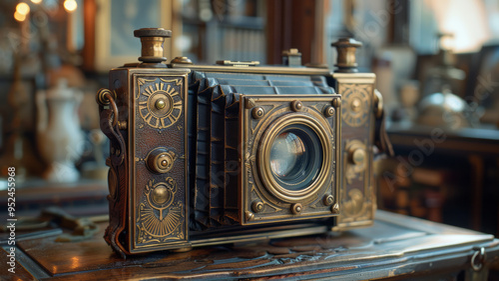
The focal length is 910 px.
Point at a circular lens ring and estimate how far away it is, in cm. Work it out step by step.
Pixel: (266, 157)
Edge pixels: (288, 201), (300, 113)
Apparent size = √((300 − 288)² + (201 − 113)²) = 89 px
Real size ≈ 6.0 cm
Distance = focal length × real size / apparent size = 910 × 6.0 / 89 = 61.3 cm
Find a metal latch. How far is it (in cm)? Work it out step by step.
Pixel: (238, 63)
Edge pixels: (217, 62), (258, 63)
Apparent size = √((258 − 217)² + (63 − 62)²) = 41 px
Real size ≈ 3.0 cm
Distance = focal length × real size / apparent size = 910 × 3.0 / 41 = 66.6 cm
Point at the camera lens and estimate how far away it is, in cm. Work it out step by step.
Pixel: (295, 157)
Edge pixels: (292, 189), (298, 124)
Apparent size = √((298 − 292)² + (189 − 124)²) = 65 px
Real size ≈ 4.5 cm
Distance = focal length × real size / apparent size = 910 × 4.5 / 65 = 63.0 cm
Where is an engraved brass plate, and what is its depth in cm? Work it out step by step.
Pixel: (159, 164)
Edge pixels: (157, 248), (159, 74)
Apparent size = √((159 − 157)² + (248 − 74)²) = 174 px
Real size ≈ 11.6 cm
Distance = focal length × real size / apparent size = 910 × 11.6 / 174 = 60.7 cm
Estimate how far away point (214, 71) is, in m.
0.62
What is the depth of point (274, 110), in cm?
60.9
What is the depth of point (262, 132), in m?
0.60
